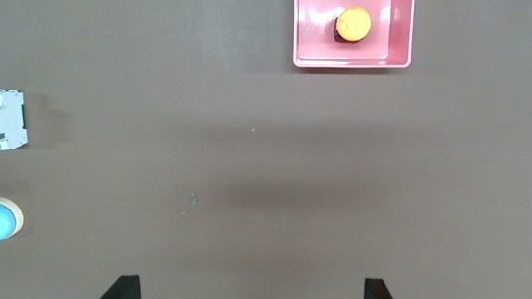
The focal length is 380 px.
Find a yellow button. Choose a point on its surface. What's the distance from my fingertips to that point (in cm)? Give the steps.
Where the fingertips would meet: at (255, 288), depth ≈ 16.4 cm
Yellow button: at (353, 23), depth ≈ 44.5 cm
Ahead = object depth − fingertip depth = 44.5 − 16.4 = 28.1 cm
Right of the fingertips ≈ 9.6 cm
Down from the fingertips ≈ -20.8 cm
Distance = √(ahead² + right² + down²) = √(28.1² + 9.6² + (-20.8)²) = 36.3 cm
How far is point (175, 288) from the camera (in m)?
0.610
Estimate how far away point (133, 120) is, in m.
0.549
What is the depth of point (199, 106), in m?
0.546
